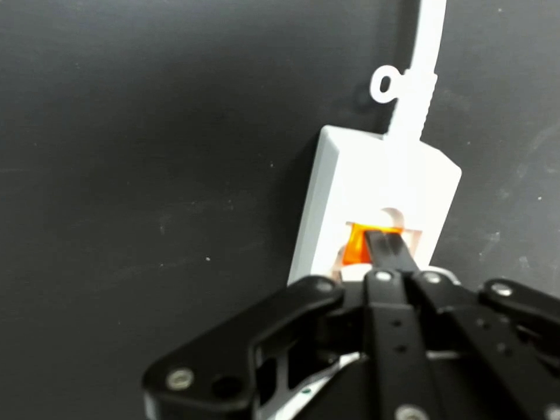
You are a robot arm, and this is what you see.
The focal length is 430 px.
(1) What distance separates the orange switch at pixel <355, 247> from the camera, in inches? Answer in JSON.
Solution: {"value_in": 6.9}
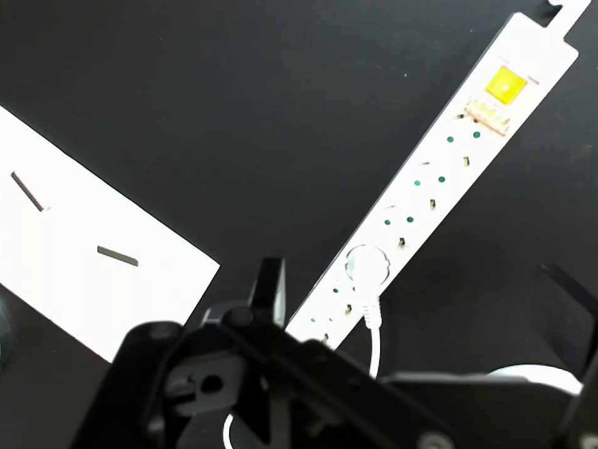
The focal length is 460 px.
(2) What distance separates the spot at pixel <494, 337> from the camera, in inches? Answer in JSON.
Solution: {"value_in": 16.7}
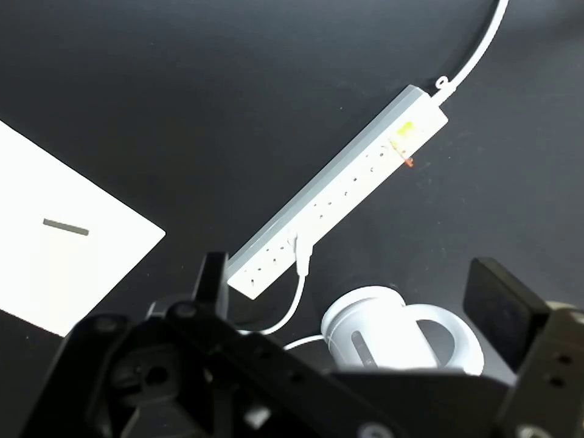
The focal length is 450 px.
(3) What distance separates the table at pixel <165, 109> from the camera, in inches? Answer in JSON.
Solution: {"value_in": 18.8}
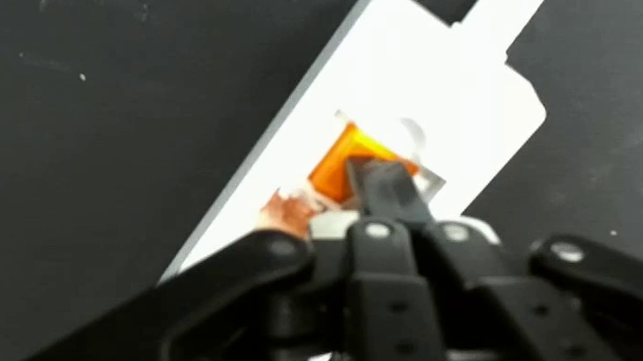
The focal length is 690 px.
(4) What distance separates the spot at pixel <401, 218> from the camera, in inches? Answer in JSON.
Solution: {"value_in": 5.5}
